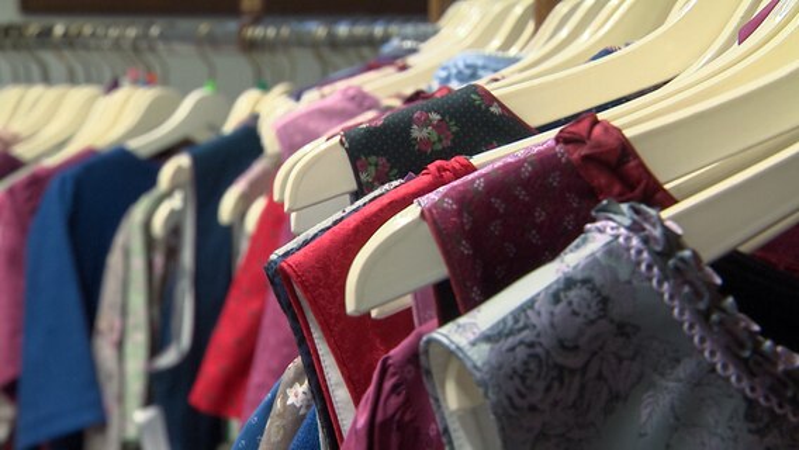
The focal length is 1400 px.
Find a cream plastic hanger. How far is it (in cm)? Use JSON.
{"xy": [135, 118], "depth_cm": 200.2}
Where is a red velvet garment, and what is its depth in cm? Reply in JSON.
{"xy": [331, 286], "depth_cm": 104.5}
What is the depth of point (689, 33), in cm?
124.6
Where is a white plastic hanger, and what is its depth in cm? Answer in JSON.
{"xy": [184, 124], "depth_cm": 194.4}
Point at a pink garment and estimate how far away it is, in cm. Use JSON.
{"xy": [269, 346], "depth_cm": 151.0}
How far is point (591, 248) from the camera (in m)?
0.941
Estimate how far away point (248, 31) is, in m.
2.165
